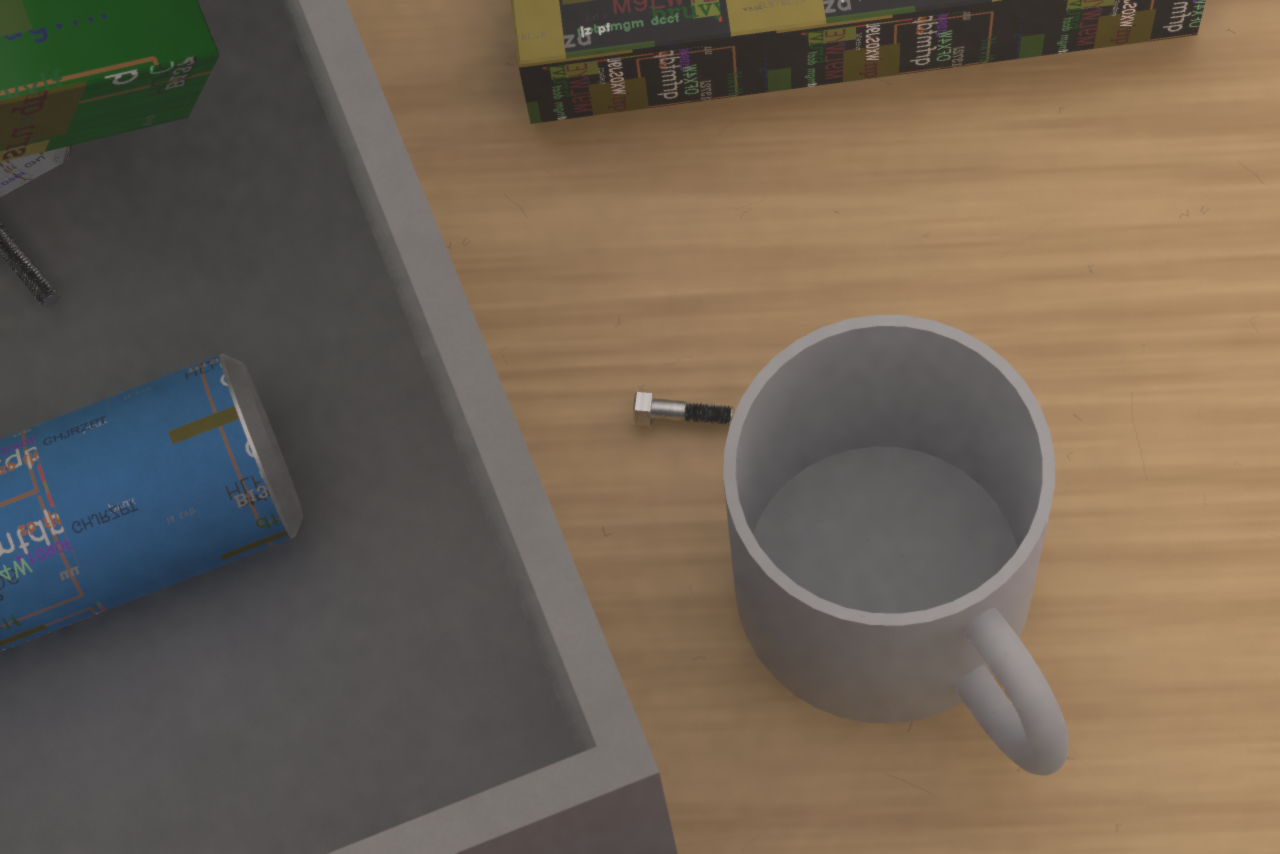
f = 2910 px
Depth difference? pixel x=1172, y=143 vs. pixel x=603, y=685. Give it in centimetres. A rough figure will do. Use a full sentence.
The difference in camera distance, pixel x=1172, y=143 minus pixel x=603, y=685, is 28 cm.

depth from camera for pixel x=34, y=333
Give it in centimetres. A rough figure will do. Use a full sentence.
The range from the camera to pixel x=34, y=333 is 83 cm.

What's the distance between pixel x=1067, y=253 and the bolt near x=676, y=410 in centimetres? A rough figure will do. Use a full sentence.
distance from pixel x=1067, y=253 to the bolt near x=676, y=410 is roughly 12 cm

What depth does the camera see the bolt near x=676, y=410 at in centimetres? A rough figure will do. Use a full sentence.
The depth at the bolt near x=676, y=410 is 80 cm.

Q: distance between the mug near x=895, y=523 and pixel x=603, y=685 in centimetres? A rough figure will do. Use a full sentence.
The real-world distance between the mug near x=895, y=523 and pixel x=603, y=685 is approximately 25 cm.

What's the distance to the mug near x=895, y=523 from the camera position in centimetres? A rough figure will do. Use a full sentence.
The mug near x=895, y=523 lies at roughly 79 cm from the camera.

